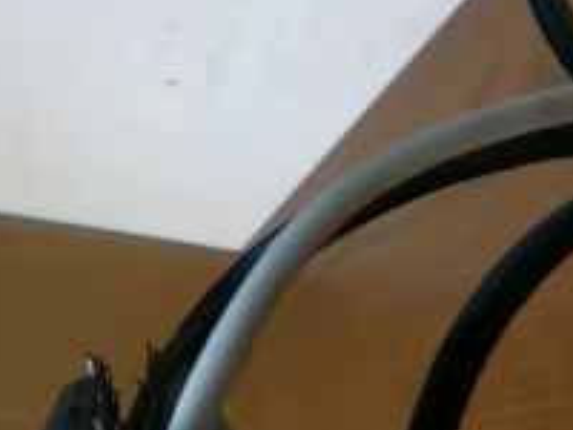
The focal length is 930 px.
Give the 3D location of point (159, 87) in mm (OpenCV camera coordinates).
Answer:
(-110, -110, 791)

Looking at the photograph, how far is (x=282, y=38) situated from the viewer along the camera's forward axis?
719 millimetres

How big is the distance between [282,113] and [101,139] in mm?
183

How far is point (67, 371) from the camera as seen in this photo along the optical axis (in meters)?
1.004

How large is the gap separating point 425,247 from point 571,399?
188mm

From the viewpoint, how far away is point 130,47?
0.734 m

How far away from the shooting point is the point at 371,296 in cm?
75.3

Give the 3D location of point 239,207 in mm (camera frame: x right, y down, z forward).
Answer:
(-54, -9, 1014)

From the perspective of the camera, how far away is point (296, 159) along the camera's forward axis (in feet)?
2.981

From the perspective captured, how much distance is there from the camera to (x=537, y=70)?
22.52 inches

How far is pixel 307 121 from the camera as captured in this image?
2.748 ft

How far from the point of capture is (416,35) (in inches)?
28.25

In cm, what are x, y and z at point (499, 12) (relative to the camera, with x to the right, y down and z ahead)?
(13.4, -13.1, 62.4)

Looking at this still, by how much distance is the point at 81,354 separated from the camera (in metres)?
1.016
